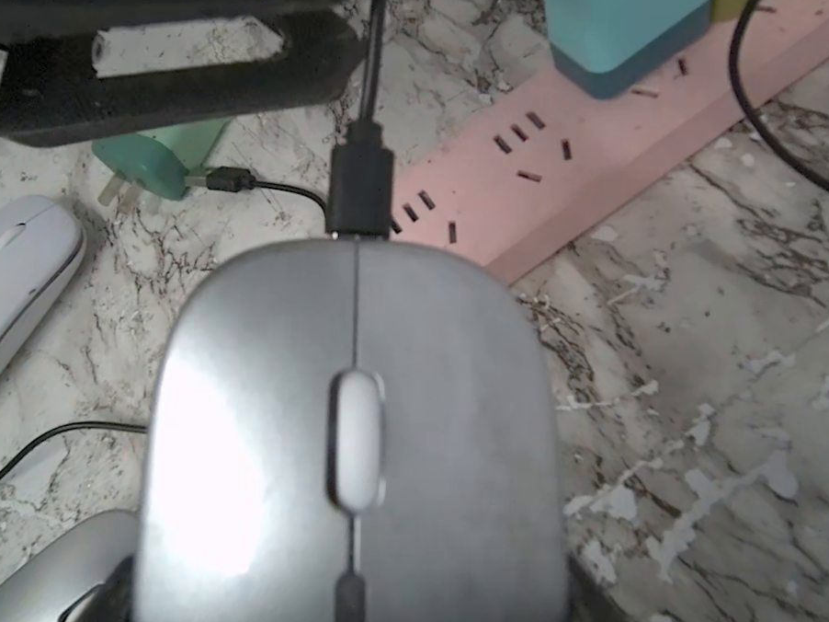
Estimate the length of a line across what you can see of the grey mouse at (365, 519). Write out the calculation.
True size ≈ 5.0 cm
Edges: (141, 519), (561, 519)
Apparent size = 561 - 141 = 420 px
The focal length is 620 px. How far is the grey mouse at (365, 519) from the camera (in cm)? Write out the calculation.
Distance = focal length · true size / apparent size = 620 · 5.0 / 420 = 7.4 cm
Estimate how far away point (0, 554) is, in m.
0.228
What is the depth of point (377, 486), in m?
0.072
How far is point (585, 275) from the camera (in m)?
0.199
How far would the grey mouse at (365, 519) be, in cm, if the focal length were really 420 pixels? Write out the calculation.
Distance = focal length · true size / apparent size = 420 · 5.0 / 420 = 5.0 cm
